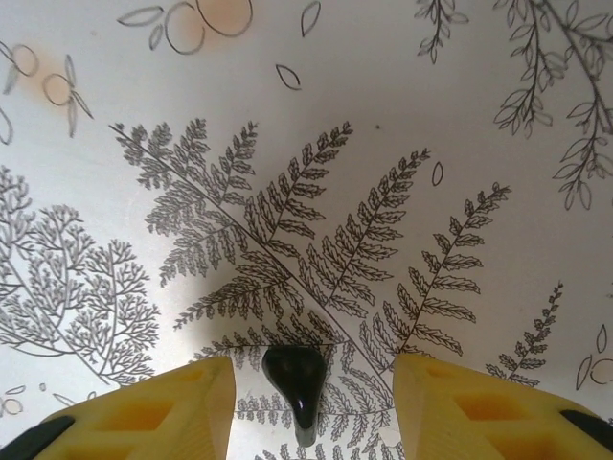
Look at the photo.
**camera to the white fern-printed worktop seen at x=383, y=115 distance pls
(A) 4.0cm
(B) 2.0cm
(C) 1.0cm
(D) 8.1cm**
D

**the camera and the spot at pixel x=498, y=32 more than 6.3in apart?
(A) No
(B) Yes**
A

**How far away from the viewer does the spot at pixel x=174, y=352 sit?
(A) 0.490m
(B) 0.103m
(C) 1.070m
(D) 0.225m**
B

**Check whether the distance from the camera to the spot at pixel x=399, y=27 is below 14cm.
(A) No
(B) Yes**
B

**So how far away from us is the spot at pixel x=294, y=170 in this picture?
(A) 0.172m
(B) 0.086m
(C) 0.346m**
B

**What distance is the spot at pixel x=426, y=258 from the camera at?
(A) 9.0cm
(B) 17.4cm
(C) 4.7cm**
A

